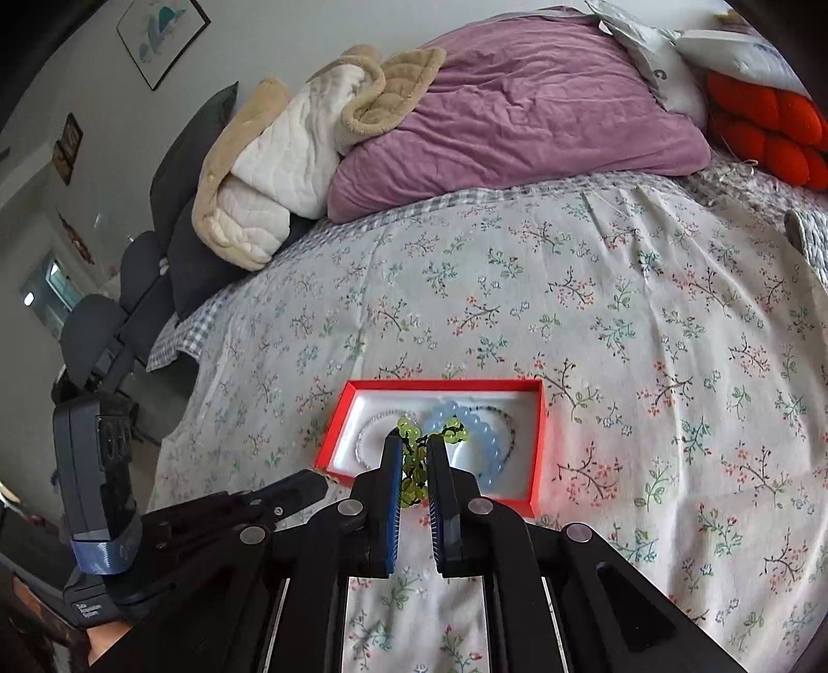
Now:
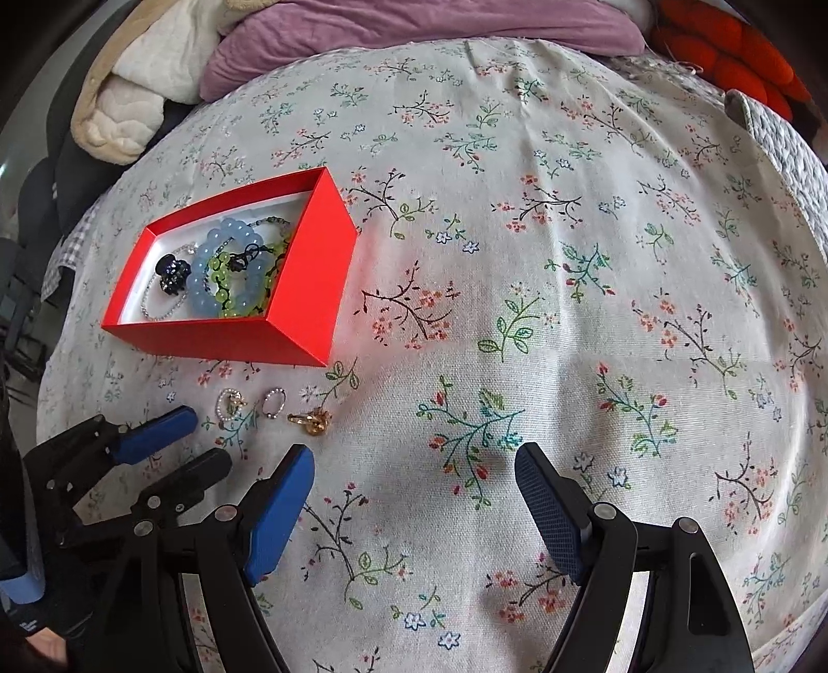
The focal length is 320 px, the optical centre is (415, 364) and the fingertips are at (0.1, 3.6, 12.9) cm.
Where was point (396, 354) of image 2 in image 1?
[584, 510]
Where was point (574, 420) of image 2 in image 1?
[684, 540]
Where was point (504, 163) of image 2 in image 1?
[642, 351]
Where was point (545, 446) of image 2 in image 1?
[667, 558]
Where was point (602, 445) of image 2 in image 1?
[698, 552]
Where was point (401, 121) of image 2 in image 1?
[558, 301]
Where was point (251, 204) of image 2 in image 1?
[471, 392]
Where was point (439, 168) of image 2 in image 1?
[599, 359]
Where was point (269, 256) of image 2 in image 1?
[502, 445]
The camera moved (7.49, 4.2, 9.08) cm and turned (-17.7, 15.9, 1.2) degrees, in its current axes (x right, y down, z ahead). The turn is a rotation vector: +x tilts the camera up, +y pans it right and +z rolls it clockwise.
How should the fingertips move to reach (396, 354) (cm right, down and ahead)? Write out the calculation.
Same point in image 1: (584, 510)
Lens distortion: too large to triangulate
Depth ~ 15.4 cm
Right of the camera = (x - centre x) * depth / focal length = (396 - 415) * 15.4 / 320 = -0.9 cm
Down from the camera = (y - centre y) * depth / focal length = (354 - 364) * 15.4 / 320 = -0.5 cm
Offset = (right, down, depth) - fingertips = (-0.9, -0.5, 15.4) - (0.1, 3.6, 12.9) = (-1.0, -4.1, 2.5) cm
Is that point where the fingertips would close? no
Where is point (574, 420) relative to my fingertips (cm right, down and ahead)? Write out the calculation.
Same point in image 1: (684, 540)
Lens distortion: too large to triangulate
Depth ~ 12.9 cm
Right of the camera ~ 7.1 cm
Down from the camera ~ 2.5 cm
Offset = (right, down, depth) - fingertips = (7.1, 2.5, 12.9) - (0.1, 3.6, 12.9) = (7.0, -1.1, 0.0) cm
Is that point where the fingertips would close? no
